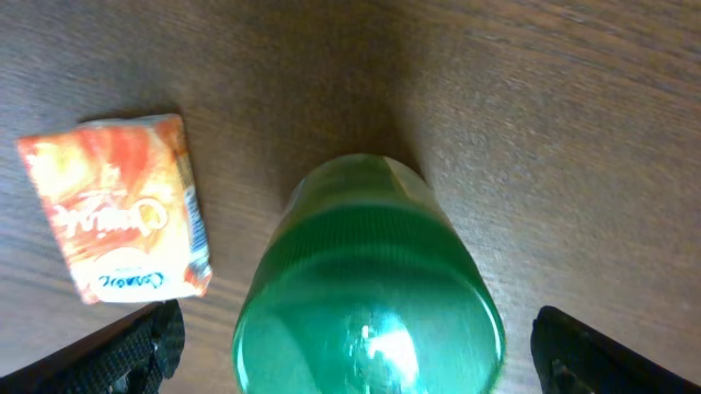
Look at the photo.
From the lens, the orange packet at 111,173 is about 5.1in away.
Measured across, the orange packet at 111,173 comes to 2.2in.
